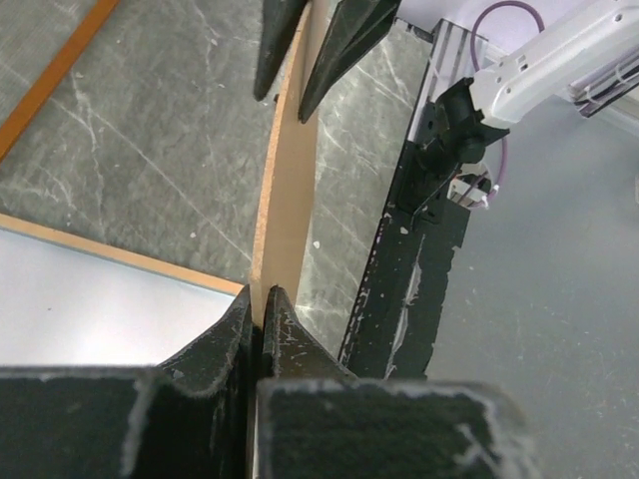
Is the spot at pixel <627, 228> out past 2000 millimetres from the camera? Return a boolean.
=> False
Is the spot at pixel <355, 162> out past 400 millimetres from the camera? Return a boolean.
=> True
Is the spot at pixel <608, 263> out past 1200 millimetres from the camera? Return a boolean.
=> False
Is the spot at pixel <232, 287> out past 300 millimetres from the camera? Return a boolean.
=> True
Is the spot at pixel <540, 381> out past 1000 millimetres from the camera? Return a boolean.
=> False
